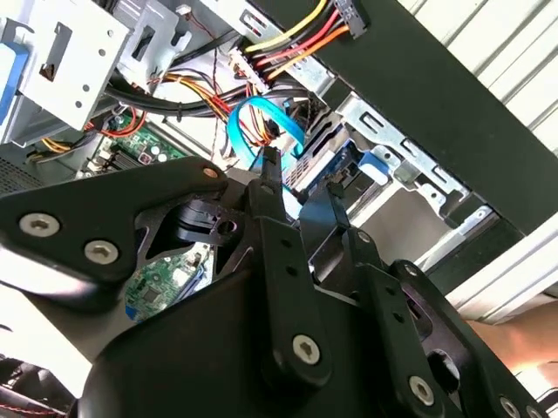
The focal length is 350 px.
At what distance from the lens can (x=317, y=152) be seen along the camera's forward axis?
0.22m

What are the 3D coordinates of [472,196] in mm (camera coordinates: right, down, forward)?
(101, -6, 177)

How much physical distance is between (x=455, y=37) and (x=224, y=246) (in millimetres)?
295

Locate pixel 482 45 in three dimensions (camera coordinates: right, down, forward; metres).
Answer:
(0.177, -0.140, 0.294)

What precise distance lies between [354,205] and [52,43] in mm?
174

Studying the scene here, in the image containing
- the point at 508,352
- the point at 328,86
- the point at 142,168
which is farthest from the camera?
the point at 508,352

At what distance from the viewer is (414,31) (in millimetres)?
139

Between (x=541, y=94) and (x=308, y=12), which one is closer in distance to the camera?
(x=308, y=12)

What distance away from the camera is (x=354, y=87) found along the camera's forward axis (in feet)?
0.49

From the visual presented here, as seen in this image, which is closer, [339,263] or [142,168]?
[142,168]

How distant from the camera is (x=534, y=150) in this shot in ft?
0.52

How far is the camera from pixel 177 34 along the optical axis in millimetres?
250

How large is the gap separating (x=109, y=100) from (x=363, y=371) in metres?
0.29

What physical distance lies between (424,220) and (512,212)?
6.2 centimetres

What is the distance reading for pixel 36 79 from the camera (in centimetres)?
16.9

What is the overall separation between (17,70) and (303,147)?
166 millimetres

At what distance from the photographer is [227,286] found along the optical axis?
0.08m

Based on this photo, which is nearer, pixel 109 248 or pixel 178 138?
pixel 109 248

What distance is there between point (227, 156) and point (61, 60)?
0.586 feet

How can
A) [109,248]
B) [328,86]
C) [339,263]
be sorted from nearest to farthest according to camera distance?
[109,248] → [339,263] → [328,86]

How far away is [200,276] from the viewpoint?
1.326ft

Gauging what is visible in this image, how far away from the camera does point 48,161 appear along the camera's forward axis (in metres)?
0.35

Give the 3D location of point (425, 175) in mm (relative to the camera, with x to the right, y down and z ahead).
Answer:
(81, -18, 190)
